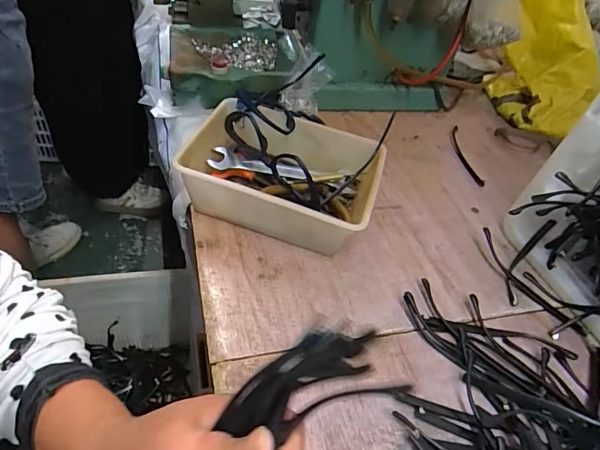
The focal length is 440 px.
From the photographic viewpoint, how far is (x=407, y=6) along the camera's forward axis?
0.56 metres

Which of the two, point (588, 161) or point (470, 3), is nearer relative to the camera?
point (588, 161)

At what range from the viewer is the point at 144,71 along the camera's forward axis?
78.7 centimetres

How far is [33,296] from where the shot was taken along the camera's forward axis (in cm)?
29.7

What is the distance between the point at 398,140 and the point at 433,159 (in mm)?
56

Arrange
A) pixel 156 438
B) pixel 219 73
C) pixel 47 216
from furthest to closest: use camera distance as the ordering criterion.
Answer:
pixel 47 216
pixel 219 73
pixel 156 438

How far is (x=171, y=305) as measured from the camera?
953mm

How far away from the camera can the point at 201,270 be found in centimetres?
43.5

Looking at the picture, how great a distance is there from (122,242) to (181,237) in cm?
86.3

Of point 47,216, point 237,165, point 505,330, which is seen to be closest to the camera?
point 505,330

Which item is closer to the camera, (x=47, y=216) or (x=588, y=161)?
(x=588, y=161)

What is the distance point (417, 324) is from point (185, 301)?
64.3 cm

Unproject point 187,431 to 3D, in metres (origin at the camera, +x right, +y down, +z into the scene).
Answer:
(-0.054, 0.097, 0.205)

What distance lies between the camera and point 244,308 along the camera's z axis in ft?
1.34

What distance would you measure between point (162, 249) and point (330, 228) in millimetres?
1084

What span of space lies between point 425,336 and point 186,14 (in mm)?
609

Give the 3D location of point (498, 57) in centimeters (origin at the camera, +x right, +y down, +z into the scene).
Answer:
(38.3, -32.5, 86.4)

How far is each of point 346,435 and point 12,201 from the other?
0.69 m

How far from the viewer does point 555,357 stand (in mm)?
427

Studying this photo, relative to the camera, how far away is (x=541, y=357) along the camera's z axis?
16.56 inches

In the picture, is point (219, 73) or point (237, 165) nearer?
point (237, 165)

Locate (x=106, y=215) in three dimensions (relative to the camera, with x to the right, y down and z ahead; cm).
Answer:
(-63.8, -3.3, 139.8)

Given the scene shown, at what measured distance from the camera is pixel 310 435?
0.34 metres
